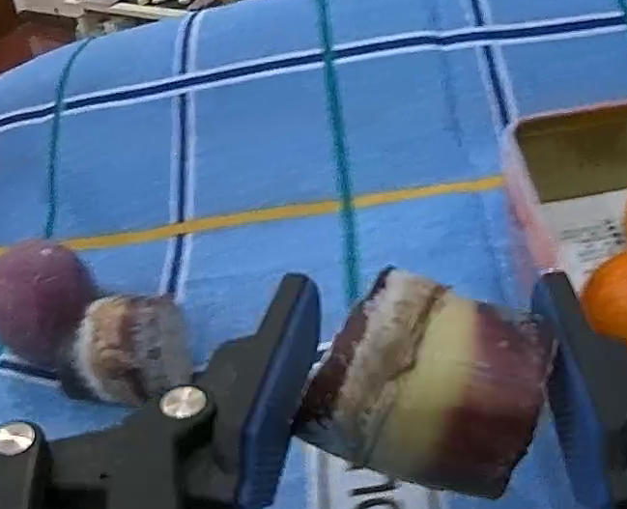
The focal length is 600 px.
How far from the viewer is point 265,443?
8.6 centimetres

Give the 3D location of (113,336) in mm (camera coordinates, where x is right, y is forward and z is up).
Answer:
(-66, 187, -29)

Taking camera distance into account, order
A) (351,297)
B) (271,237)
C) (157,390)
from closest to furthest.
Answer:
(157,390) → (351,297) → (271,237)

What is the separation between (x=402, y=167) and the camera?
26.1 cm

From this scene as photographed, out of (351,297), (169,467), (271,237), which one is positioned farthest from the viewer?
(271,237)

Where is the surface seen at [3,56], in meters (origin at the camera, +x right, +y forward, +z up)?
(-2.136, 3.420, 1.183)

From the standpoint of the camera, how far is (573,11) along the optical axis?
25.9 centimetres

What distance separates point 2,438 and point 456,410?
2.73 inches

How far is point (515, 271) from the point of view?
0.692 ft

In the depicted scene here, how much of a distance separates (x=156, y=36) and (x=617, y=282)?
274 millimetres

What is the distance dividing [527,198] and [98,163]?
21.9cm

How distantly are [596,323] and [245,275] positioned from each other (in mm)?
140

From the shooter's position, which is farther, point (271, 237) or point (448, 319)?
point (271, 237)

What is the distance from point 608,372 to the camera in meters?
0.083

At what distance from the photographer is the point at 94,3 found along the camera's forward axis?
1.981 m

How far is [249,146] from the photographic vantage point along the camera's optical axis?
10.96 inches

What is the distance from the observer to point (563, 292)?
10.5 cm

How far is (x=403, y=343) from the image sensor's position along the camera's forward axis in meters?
0.090

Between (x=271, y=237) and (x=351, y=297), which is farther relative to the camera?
(x=271, y=237)

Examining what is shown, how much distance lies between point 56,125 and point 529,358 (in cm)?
29.3

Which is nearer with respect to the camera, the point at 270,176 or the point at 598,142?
the point at 598,142

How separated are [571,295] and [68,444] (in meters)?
0.091

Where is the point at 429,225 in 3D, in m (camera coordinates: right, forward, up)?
(0.047, 0.237, 0.011)
